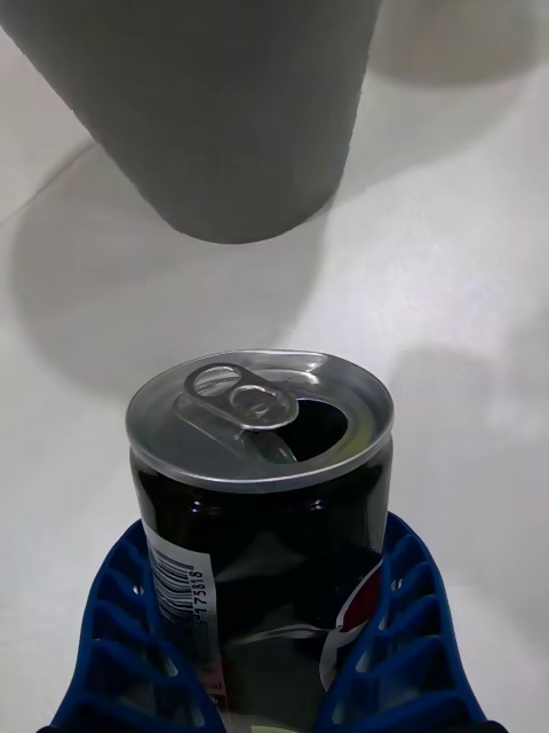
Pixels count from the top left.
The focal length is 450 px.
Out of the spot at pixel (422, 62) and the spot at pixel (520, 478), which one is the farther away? spot at pixel (422, 62)
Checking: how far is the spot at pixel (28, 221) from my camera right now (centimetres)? 32.9
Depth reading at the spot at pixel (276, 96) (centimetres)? 18.6
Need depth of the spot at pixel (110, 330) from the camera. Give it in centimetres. 30.3
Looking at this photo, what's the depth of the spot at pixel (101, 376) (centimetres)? 29.6
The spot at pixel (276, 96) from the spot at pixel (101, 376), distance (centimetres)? 19.8
